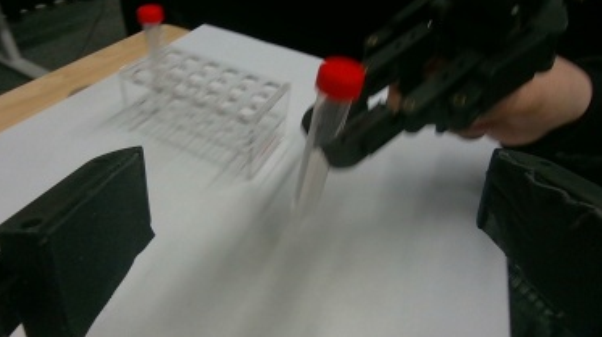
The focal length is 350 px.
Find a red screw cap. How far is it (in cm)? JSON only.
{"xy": [341, 74], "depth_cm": 15.5}
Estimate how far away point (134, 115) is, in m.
0.41
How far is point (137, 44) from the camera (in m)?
0.59
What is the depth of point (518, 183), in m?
0.07
